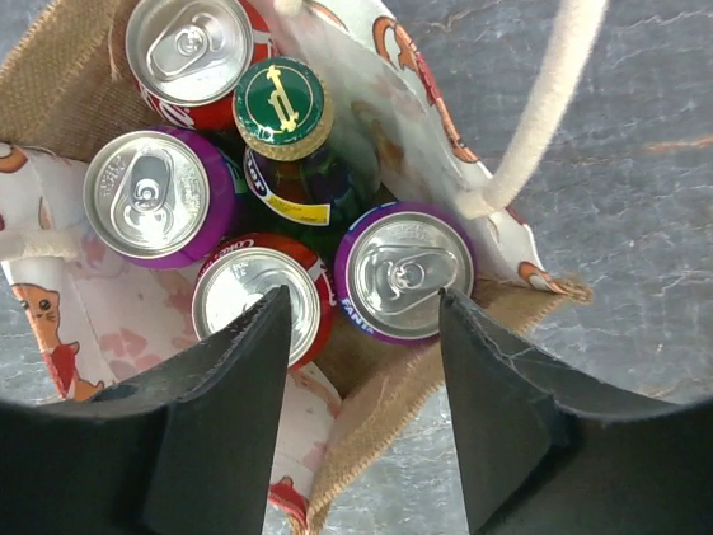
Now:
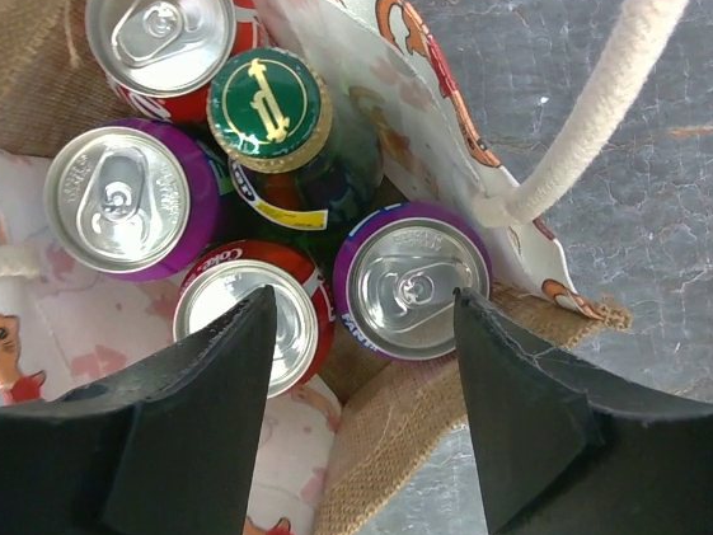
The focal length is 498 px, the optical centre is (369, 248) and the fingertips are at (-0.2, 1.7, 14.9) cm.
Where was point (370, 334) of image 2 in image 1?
[367, 317]
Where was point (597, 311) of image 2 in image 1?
[563, 287]
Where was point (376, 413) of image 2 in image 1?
[372, 391]
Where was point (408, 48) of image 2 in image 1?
[400, 65]
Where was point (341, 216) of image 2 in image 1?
[342, 214]
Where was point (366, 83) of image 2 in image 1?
[366, 98]
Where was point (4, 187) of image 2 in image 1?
[49, 182]
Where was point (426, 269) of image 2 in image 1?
[417, 257]
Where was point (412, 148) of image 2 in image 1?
[407, 157]
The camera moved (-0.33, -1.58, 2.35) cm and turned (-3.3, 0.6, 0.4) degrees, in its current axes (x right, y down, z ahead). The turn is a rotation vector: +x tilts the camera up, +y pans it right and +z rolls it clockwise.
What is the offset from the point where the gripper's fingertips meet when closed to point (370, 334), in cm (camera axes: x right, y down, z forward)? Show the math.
Same point in image 1: (367, 317)
Lens distortion: small
Corrected for the turn = (367, 317) rotated by (3.3, -0.6, -0.4) degrees = (362, 288)
Disparity in y = 288 - 334 = -46 px
Pixels from centre = 288 - 248 = 40 px
Depth = (focal length * move down - pixels from centre * move ahead) / disparity = (498 * (-1.58) - 40 * 2.35) / (-46) = (-786.84 - 94) / (-46) = -880.84 / (-46) = 19.1 cm
Right of the camera = (x - centre x) * depth / focal length = (370 - 369) * 19.1 / 498 = 0.0 cm
Down from the camera = (y - centre y) * depth / focal length = (334 - 248) * 19.1 / 498 = 3.3 cm
From the fingertips = (right, down, depth) - fingertips = (0.0, 3.3, 19.1) - (-0.2, 1.7, 14.9) = (0.2, 1.6, 4.2) cm
Is that point where the fingertips would close? no
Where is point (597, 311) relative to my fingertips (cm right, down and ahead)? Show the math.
Same point in image 1: (563, 287)
Lens distortion: small
Corrected for the turn = (563, 287) rotated by (3.3, -0.6, -0.4) degrees = (557, 257)
Disparity in y = 257 - 311 = -54 px
Pixels from centre = 257 - 248 = 9 px
Depth = (focal length * move down - pixels from centre * move ahead) / disparity = (498 * (-1.58) - 9 * 2.35) / (-54) = (-786.84 - 21.15) / (-54) = -807.99 / (-54) = 15.0 cm
Right of the camera = (x - centre x) * depth / focal length = (597 - 369) * 15.0 / 498 = 6.9 cm
Down from the camera = (y - centre y) * depth / focal length = (311 - 248) * 15.0 / 498 = 1.9 cm
From the fingertips = (right, down, depth) - fingertips = (6.9, 1.9, 15.0) - (-0.2, 1.7, 14.9) = (7.1, 0.2, 0.1) cm
Is that point where the fingertips would close? no
